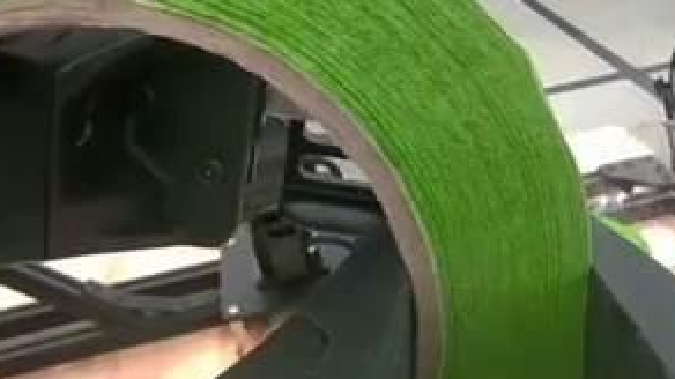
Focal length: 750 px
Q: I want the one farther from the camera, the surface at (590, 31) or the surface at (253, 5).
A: Farther: the surface at (590, 31)
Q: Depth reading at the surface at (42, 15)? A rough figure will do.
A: Roughly 8 cm from the viewpoint.
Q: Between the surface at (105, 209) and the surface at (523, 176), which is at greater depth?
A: It's the surface at (105, 209).
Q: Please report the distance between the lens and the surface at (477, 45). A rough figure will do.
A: Maybe 8 cm.
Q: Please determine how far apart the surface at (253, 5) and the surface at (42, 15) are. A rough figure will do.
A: Estimated: 2 cm.
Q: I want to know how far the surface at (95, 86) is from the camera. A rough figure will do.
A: Around 12 cm.
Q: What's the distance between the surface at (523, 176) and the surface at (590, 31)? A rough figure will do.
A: Roughly 363 cm.
